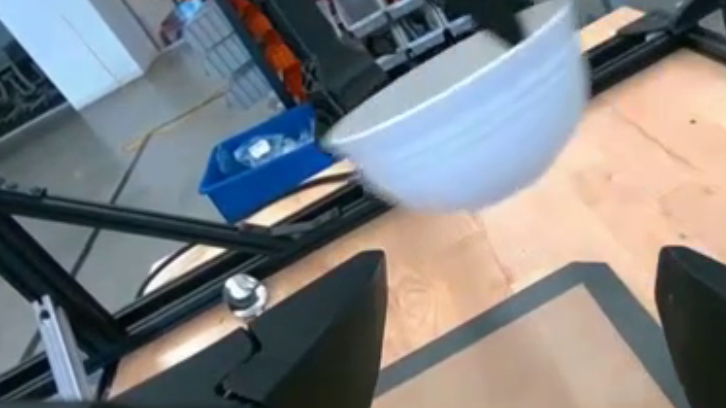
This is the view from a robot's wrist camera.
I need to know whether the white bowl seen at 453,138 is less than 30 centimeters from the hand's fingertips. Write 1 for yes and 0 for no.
1
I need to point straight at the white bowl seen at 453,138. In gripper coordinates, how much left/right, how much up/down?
left by 1.3 centimeters, down by 3.2 centimeters
